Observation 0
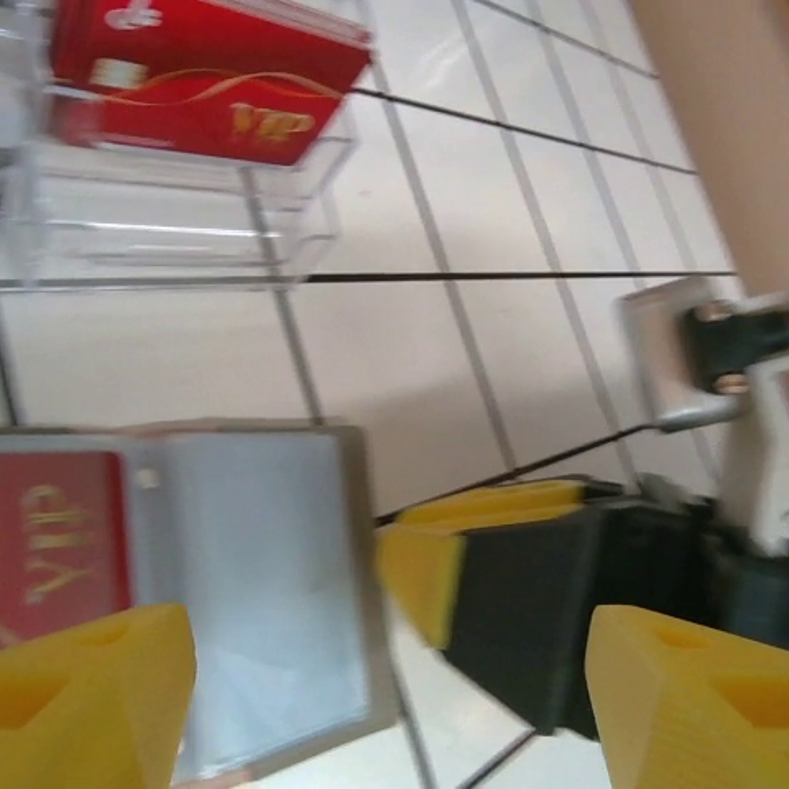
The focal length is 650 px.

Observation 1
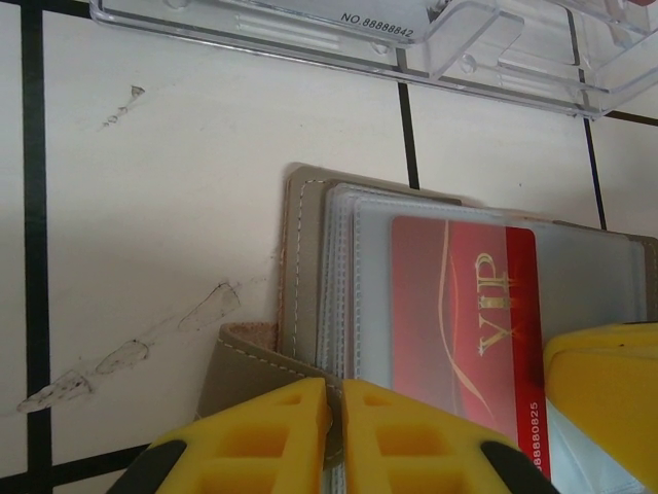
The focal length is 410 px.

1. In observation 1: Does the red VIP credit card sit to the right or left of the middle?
right
